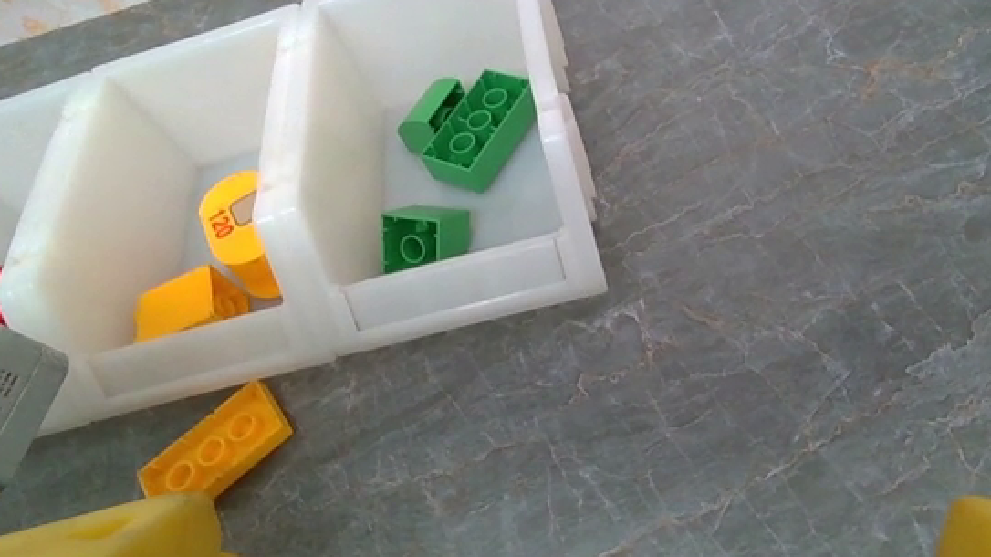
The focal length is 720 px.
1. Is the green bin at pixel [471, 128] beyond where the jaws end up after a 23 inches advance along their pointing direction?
no
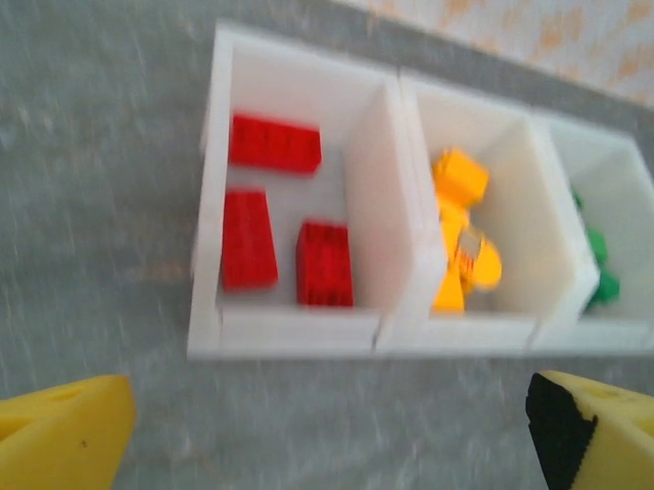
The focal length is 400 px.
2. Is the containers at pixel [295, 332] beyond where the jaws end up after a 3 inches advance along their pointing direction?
yes
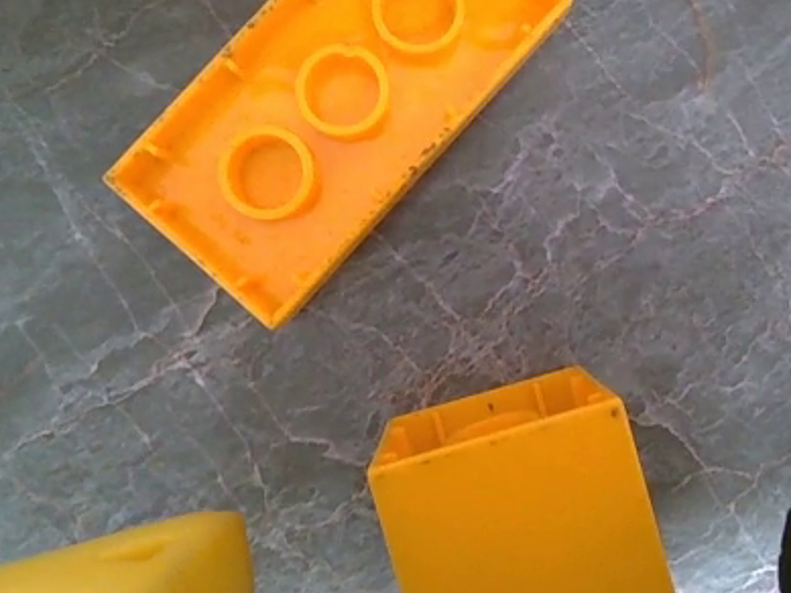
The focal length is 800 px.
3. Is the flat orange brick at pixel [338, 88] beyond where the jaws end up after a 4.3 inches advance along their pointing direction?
no
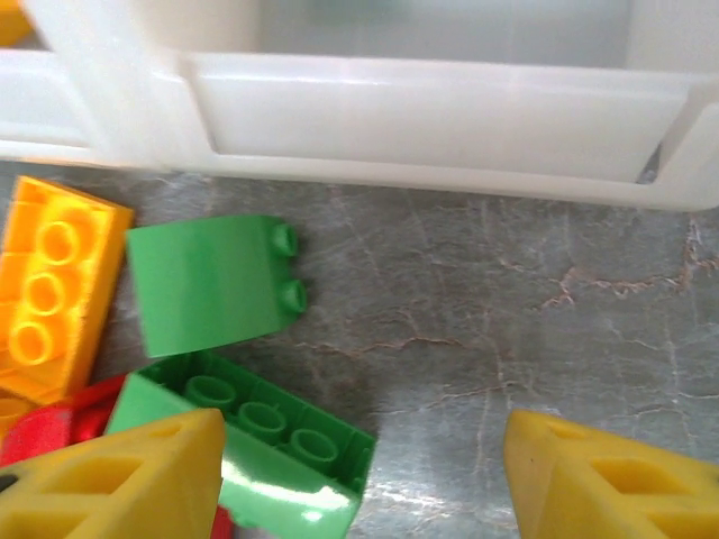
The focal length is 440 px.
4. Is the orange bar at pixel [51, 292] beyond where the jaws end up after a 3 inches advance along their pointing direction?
no
